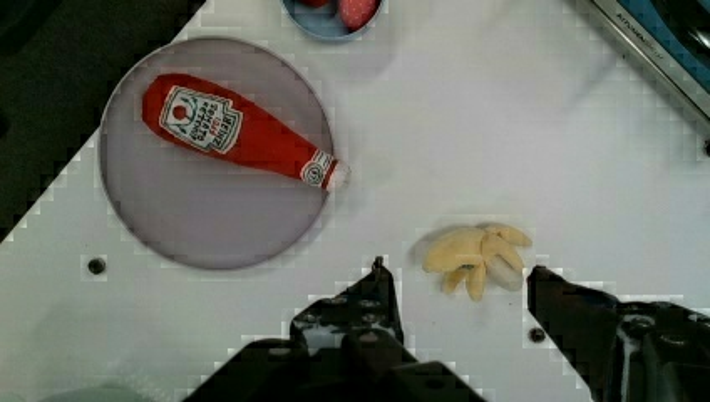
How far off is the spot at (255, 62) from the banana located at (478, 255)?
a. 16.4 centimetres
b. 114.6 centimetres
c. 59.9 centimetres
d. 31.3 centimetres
d
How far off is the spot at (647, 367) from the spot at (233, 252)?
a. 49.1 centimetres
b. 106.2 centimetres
a
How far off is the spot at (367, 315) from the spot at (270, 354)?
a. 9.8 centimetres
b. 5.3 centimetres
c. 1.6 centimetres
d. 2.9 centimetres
d
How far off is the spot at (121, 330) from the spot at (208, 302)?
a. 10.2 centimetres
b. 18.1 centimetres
a
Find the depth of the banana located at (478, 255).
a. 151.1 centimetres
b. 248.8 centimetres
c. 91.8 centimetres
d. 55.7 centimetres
d
